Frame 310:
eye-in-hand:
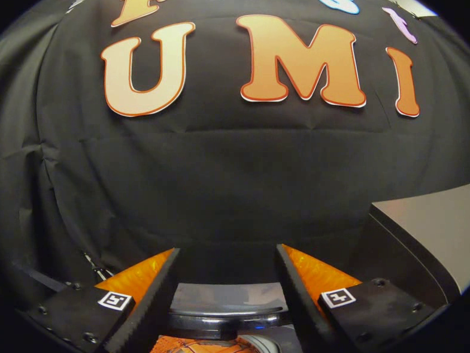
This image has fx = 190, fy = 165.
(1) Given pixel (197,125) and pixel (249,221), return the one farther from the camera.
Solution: pixel (249,221)
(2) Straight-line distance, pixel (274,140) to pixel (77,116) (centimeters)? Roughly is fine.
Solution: 63
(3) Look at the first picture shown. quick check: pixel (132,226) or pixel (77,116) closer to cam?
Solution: pixel (77,116)
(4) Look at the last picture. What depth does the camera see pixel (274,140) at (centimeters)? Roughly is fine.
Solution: 45
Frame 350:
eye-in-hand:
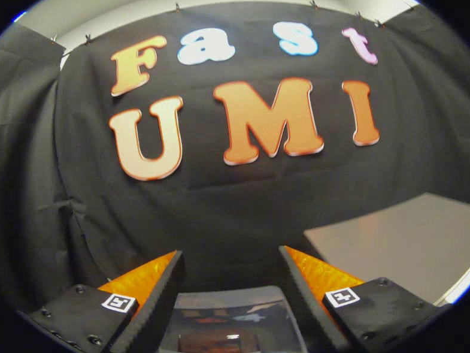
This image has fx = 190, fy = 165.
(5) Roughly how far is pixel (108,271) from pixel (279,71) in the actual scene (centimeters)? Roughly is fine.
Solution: 117
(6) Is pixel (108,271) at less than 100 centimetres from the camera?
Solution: Yes.
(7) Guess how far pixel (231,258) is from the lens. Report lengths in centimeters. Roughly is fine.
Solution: 70
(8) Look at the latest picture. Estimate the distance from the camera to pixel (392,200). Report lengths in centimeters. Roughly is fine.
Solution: 67
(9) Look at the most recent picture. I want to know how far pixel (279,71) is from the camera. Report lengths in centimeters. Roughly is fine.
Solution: 58
